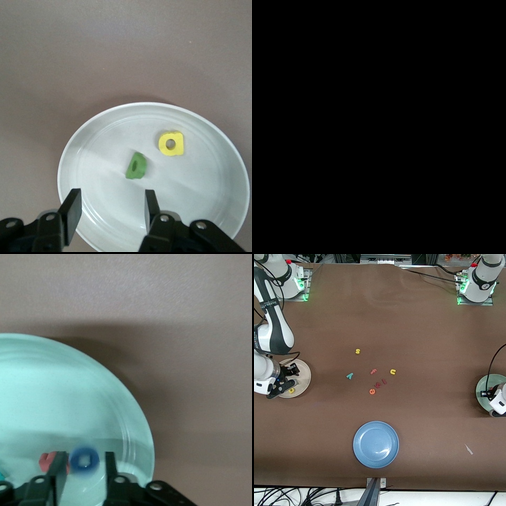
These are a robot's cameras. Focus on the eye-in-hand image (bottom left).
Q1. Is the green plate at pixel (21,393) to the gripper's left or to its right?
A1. Left.

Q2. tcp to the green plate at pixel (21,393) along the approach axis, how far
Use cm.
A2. 0.6 cm.

